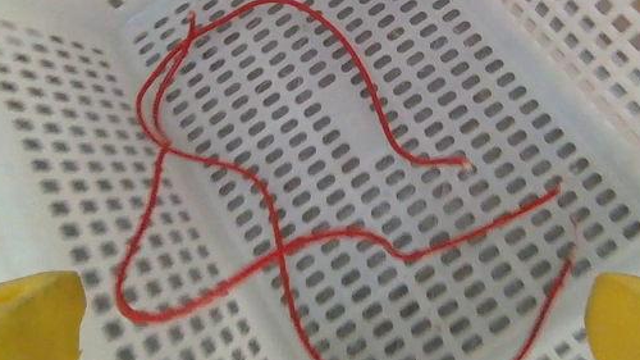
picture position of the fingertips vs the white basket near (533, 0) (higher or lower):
lower
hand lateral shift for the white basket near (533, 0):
right 9.8 cm
